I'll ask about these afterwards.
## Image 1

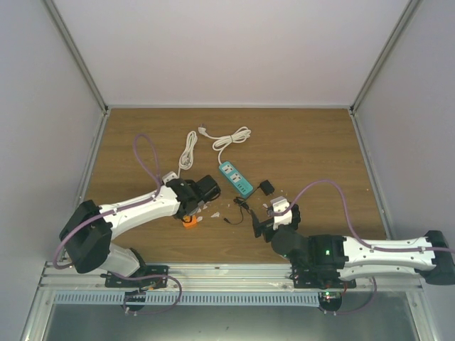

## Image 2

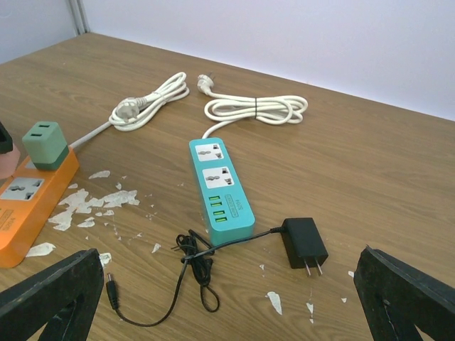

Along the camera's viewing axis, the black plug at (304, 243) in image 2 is 289 millimetres out.
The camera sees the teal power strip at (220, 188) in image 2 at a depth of 331 millimetres.
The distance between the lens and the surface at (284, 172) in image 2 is 405 millimetres.
